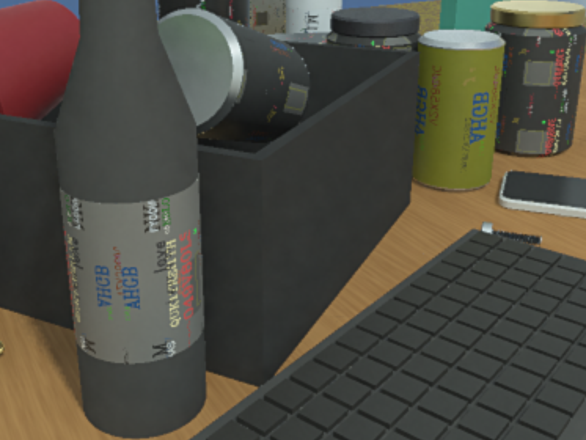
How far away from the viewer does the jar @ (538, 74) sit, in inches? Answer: 26.0 inches
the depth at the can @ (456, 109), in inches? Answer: 23.1 inches
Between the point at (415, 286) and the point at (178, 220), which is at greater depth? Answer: The point at (415, 286)
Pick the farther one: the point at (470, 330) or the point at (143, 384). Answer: The point at (470, 330)
